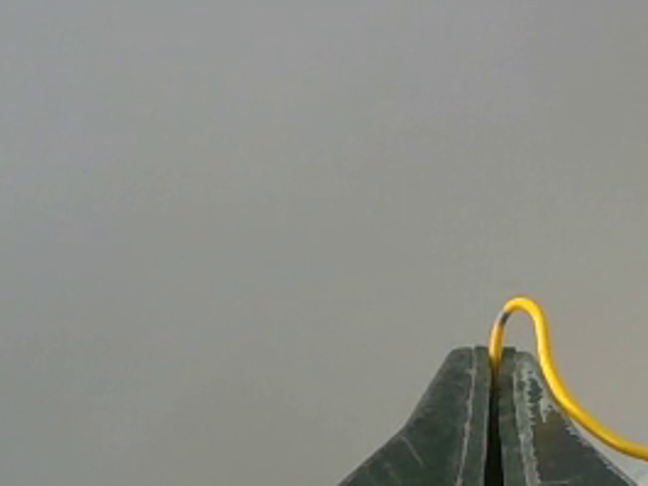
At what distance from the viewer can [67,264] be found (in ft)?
3.005

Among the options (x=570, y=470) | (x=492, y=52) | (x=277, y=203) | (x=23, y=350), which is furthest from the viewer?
(x=23, y=350)

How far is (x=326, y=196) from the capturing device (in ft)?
2.862

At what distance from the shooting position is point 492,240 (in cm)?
88.5

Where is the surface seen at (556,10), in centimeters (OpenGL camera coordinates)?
(19.2, 19.4, -78.2)

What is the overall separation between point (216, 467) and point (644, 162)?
0.532 meters

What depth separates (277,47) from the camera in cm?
81.1

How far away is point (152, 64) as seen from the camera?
82.4 centimetres

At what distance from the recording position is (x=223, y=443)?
1006 mm

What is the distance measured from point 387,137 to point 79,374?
382 mm

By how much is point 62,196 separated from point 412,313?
0.327 metres

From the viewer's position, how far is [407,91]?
2.699 feet

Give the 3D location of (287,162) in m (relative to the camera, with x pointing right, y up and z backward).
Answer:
(-0.029, 0.070, -0.859)

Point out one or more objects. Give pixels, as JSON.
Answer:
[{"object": "yellow cable", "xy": [583, 418]}]

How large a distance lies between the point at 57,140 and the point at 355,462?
43.2cm

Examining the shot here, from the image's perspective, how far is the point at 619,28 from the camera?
78.5 centimetres

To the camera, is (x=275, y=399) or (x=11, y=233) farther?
(x=275, y=399)

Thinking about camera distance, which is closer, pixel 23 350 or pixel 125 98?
pixel 125 98
